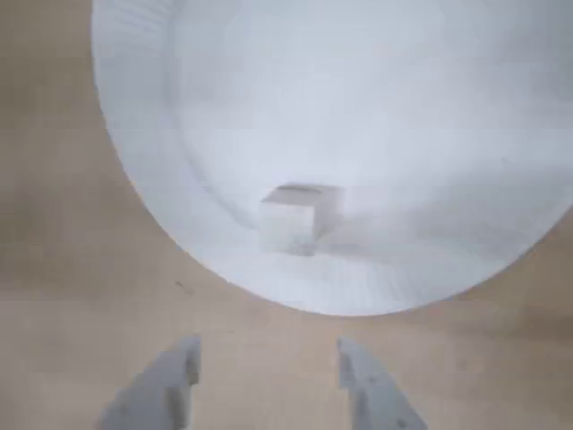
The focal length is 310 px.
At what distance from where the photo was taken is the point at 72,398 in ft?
0.87

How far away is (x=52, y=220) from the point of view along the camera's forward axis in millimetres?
212
